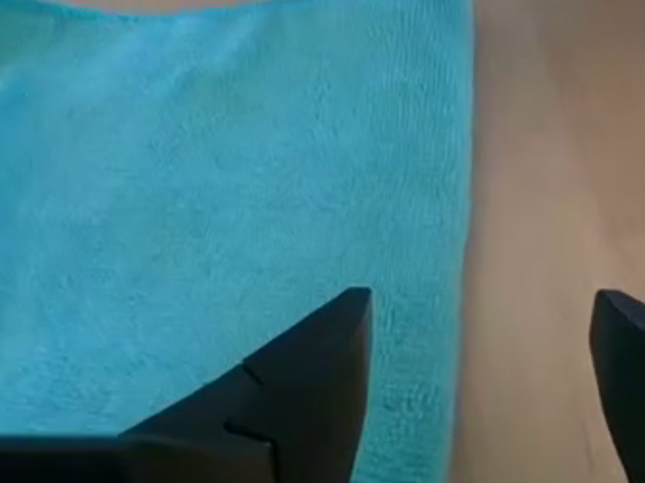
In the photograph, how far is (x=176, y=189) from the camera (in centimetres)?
21.2

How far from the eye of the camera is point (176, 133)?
221 millimetres

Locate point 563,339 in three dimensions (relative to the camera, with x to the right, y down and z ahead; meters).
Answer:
(0.062, 0.025, 0.154)

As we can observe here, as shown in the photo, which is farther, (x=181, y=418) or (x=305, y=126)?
(x=305, y=126)

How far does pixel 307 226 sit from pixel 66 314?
3.03 inches

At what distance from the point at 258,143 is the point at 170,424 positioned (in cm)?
15.0

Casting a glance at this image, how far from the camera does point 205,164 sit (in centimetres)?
21.2

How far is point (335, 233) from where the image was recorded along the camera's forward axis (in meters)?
0.179

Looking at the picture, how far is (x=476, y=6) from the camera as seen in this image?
20.7 centimetres

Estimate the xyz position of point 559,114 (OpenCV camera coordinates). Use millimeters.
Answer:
(72, -39, 180)

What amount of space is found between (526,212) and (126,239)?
0.410ft

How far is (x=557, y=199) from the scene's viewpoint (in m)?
0.169

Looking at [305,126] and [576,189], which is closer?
[576,189]

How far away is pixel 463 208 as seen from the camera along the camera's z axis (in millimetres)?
169

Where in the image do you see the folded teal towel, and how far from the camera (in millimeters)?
(139, 228), 210 millimeters

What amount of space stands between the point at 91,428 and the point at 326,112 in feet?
0.361

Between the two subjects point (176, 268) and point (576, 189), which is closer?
point (576, 189)

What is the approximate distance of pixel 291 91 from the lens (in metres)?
0.207
